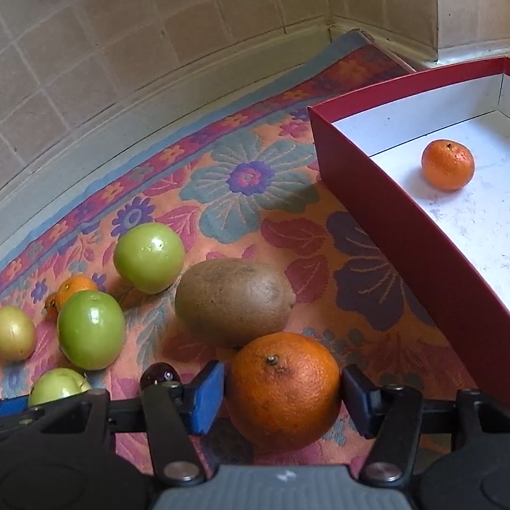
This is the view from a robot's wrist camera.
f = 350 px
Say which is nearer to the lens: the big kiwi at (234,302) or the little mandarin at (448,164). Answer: the big kiwi
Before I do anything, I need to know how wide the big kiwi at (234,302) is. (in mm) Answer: 66 mm
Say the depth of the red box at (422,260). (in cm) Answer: 17.2 cm
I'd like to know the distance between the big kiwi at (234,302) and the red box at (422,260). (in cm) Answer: 10.0 cm
